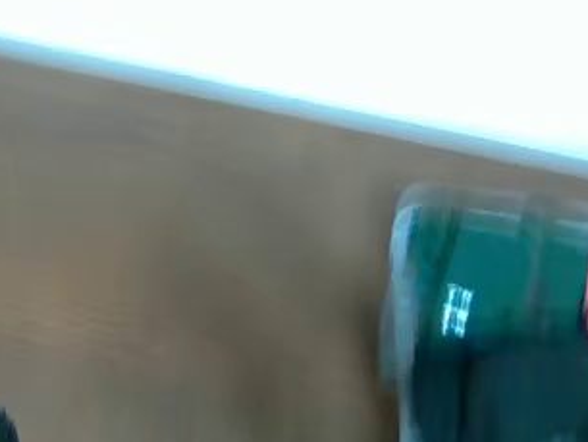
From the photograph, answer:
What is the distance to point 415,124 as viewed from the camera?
0.714 m

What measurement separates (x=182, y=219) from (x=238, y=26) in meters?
0.210

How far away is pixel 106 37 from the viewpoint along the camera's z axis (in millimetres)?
696

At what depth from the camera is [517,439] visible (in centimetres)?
36.6

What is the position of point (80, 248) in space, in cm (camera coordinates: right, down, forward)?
(-19.9, 2.5, 58.6)

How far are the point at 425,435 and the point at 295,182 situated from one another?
34.6 centimetres

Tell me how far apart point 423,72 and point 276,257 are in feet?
0.817

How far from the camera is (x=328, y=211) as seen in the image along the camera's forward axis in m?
0.646

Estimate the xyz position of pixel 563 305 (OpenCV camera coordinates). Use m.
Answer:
(0.194, 0.061, 0.446)

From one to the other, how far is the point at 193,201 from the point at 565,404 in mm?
390

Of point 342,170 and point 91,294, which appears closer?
point 91,294

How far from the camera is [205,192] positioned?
642 millimetres

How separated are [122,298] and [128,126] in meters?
0.213

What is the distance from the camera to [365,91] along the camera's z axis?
2.259 ft

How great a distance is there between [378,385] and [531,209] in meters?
0.277

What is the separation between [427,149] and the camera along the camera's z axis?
713 millimetres

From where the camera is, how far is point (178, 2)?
0.642 m

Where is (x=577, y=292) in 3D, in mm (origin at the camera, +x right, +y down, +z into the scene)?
(208, 52, 456)

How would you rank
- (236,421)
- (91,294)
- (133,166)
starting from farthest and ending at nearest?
(133,166) → (91,294) → (236,421)

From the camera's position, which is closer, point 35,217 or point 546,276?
point 546,276

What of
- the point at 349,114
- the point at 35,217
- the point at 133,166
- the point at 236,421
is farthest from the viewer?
the point at 349,114

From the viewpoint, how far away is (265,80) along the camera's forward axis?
2.299 ft
